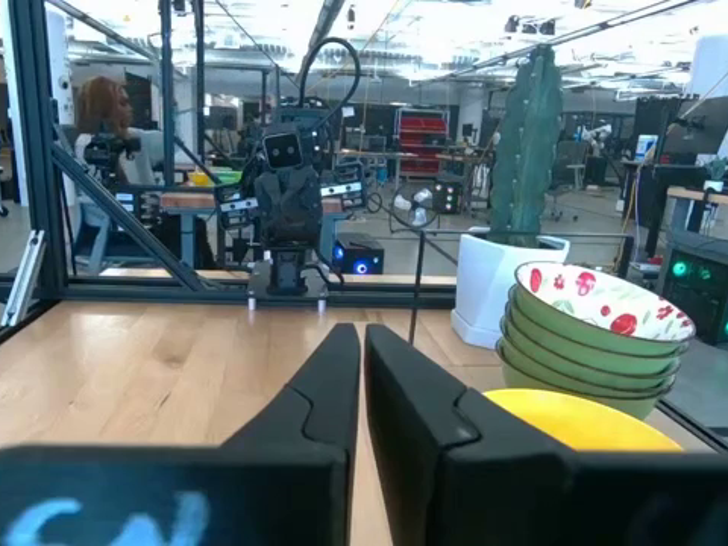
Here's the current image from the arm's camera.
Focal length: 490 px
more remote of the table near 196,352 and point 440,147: point 440,147
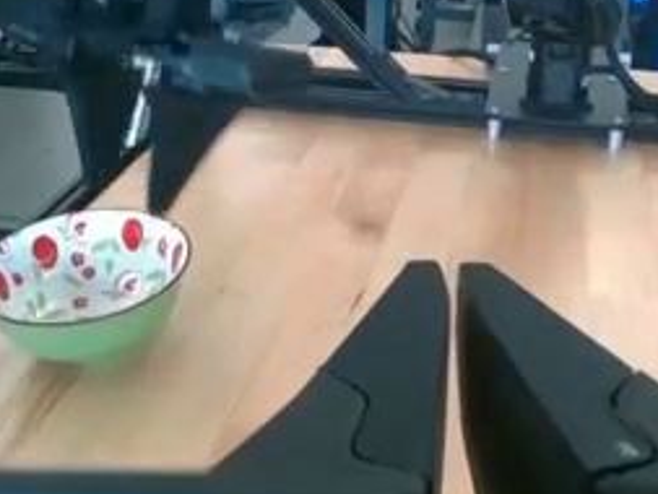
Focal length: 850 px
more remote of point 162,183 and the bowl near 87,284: bowl near 87,284
